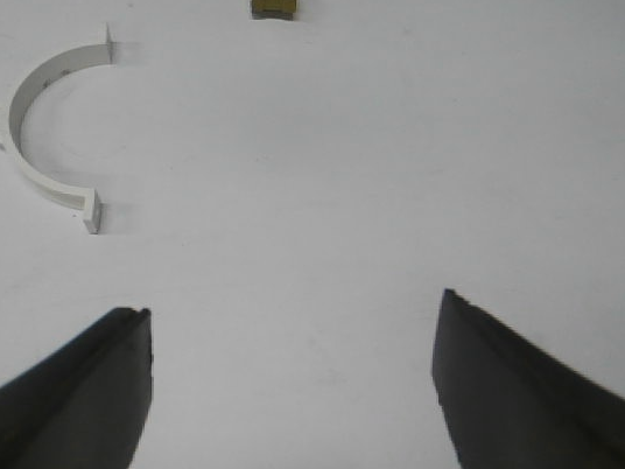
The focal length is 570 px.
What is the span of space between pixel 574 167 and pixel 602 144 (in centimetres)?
3.3

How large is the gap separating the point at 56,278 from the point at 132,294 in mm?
45

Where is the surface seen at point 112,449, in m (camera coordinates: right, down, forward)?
(-0.034, 0.037, 0.099)

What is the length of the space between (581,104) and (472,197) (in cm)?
12.5

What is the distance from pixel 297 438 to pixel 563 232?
219mm

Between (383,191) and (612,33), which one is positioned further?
(612,33)

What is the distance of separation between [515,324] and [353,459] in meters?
0.128

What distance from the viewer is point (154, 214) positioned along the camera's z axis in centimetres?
35.7

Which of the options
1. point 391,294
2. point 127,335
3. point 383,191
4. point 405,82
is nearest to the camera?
point 127,335

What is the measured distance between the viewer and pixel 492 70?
43.7 cm

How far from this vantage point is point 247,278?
1.144 ft

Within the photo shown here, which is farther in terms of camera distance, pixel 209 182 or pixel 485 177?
pixel 485 177

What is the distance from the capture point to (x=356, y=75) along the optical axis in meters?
0.421

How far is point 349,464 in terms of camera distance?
315mm

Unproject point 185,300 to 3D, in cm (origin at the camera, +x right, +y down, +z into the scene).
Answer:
(-7.5, 3.9, 33.8)

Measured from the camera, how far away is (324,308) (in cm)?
34.7

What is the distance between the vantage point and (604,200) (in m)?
0.401

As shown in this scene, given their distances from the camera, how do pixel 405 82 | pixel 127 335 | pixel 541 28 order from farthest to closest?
1. pixel 541 28
2. pixel 405 82
3. pixel 127 335

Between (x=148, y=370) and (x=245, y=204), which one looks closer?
(x=148, y=370)

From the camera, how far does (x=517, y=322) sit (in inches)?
14.12

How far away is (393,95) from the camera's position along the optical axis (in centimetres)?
41.7

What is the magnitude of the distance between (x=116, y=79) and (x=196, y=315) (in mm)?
180

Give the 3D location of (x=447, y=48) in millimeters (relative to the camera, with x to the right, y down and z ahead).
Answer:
(104, -144, 441)
